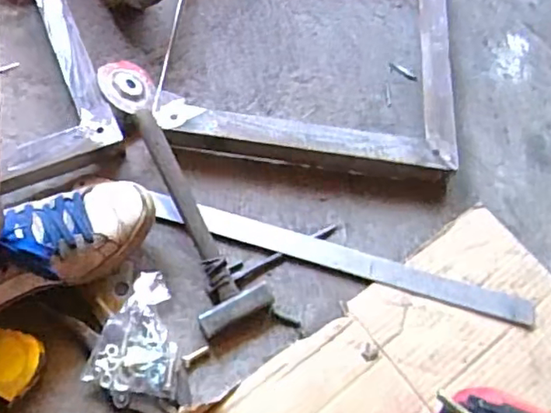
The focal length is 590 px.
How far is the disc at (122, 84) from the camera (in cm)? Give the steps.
Endpoints: (98, 87), (154, 87)
Real span: about 6.9 cm
Span in the image = 154 - 98 = 56 px
Depth = focal length * real span / span in the image = 590 * 6.9 / 56 = 72.7 cm
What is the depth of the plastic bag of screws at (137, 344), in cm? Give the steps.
Endpoints: (142, 272), (141, 394)
Real span: about 12.4 cm
Span in the image = sqrt((142 - 141)^2 + (394 - 272)^2) = 122 px
Depth = focal length * real span / span in the image = 590 * 12.4 / 122 = 60.0 cm
